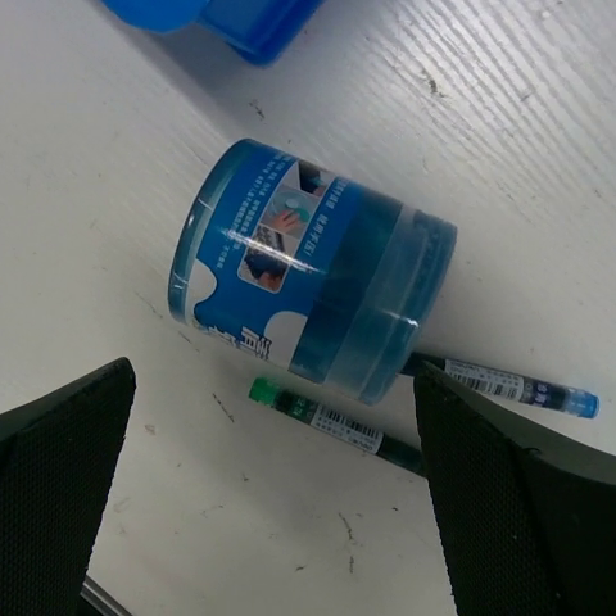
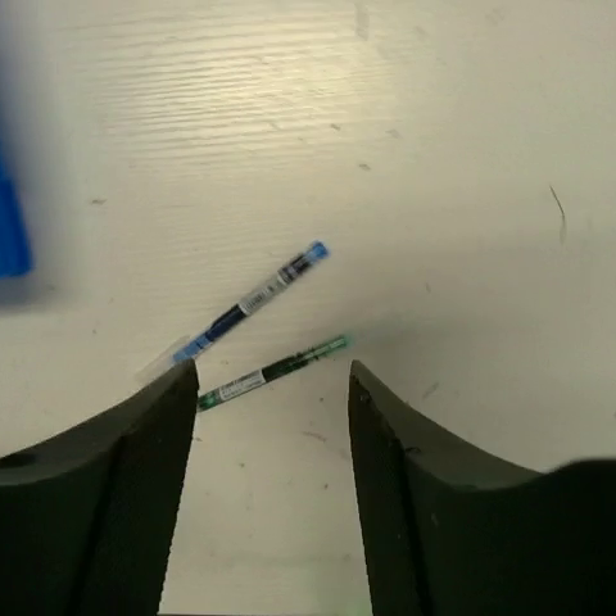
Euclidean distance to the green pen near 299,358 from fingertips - 14.5 cm.
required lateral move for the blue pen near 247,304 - Left.
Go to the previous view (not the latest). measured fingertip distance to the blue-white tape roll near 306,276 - 3.3 cm.
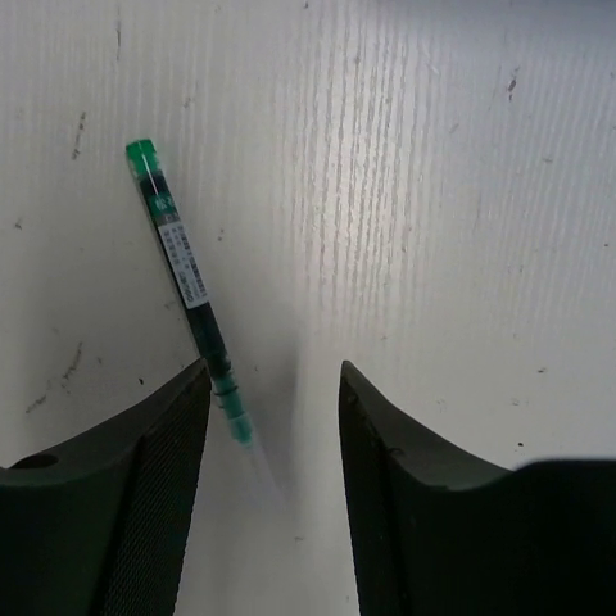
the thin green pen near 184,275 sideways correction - Left: 3.2 cm.
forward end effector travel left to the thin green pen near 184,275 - 4.1 cm.
